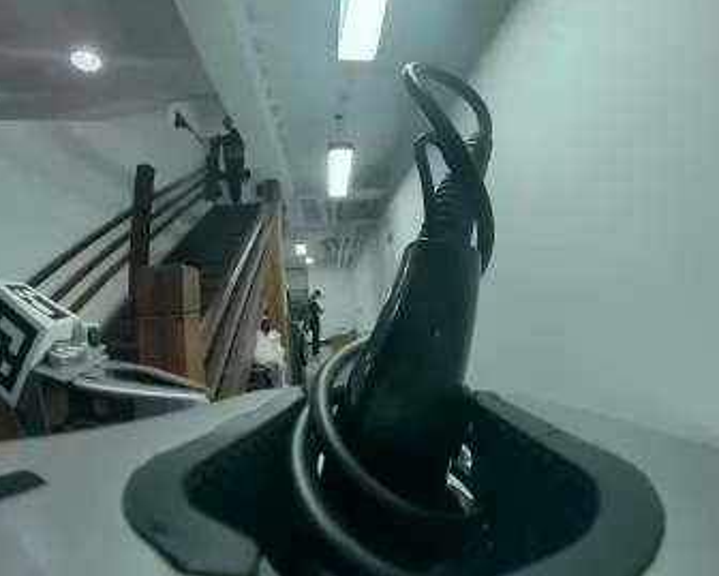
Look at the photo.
Operator: What's the depth to the spot at pixel (x=433, y=350)?
Robot: 0.092 m
Operator: Is the spot at pixel (x=662, y=133) nearer to the camera than the spot at pixel (x=426, y=407), or the other way round?
Robot: the spot at pixel (x=426, y=407)
Operator: Which is closer: the spot at pixel (x=172, y=268), the spot at pixel (x=459, y=3)?
Robot: the spot at pixel (x=172, y=268)
Operator: Distance from the spot at pixel (x=433, y=350) to the spot at pixel (x=544, y=183)?
Robot: 1.144 m
Operator: Camera distance of the spot at pixel (x=544, y=183)?
Robot: 0.975 m
